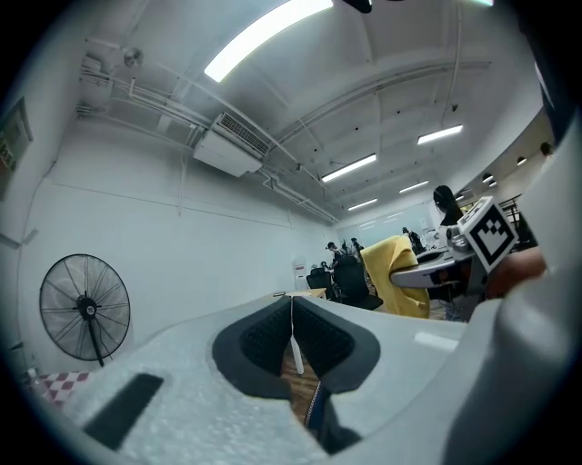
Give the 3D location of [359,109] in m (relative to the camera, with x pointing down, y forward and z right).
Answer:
(-2.286, 1.953, 1.319)

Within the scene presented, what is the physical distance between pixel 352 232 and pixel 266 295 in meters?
4.664

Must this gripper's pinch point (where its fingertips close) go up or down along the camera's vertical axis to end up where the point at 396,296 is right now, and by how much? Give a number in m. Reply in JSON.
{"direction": "down", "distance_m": 0.059}

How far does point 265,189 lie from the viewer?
3.144 m

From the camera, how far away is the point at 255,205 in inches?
106.56

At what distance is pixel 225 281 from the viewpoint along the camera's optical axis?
5.692ft

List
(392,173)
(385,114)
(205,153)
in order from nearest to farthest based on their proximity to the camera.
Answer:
(205,153) < (385,114) < (392,173)

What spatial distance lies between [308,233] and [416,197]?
501.5 centimetres

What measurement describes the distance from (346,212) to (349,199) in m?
0.591

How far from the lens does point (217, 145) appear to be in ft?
5.051

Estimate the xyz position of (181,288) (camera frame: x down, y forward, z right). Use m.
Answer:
(0.681, 1.235, -1.237)

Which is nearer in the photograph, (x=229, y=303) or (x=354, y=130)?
(x=229, y=303)

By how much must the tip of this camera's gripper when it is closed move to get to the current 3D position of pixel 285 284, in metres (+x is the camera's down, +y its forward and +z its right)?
(1.144, 2.668, -0.127)

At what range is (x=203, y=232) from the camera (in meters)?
1.655

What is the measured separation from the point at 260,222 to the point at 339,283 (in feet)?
6.067

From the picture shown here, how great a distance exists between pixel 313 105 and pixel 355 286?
298.0cm

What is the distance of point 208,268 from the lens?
1.597m

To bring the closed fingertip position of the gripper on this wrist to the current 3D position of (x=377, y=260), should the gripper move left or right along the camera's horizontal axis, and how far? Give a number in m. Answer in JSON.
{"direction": "right", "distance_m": 0.132}

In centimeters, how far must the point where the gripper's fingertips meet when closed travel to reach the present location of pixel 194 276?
182.9

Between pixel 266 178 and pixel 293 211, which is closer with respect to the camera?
pixel 266 178

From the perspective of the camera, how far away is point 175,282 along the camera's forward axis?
47.38 inches

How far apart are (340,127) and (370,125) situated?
28.95 inches

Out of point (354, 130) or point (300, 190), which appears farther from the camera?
point (300, 190)

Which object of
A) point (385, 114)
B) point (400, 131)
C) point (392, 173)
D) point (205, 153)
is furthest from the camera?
point (392, 173)

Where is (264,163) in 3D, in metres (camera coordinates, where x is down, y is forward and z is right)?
(-1.197, 2.365, -0.489)

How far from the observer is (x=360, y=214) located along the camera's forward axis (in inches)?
219.97

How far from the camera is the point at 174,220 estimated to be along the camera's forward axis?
4.432 ft
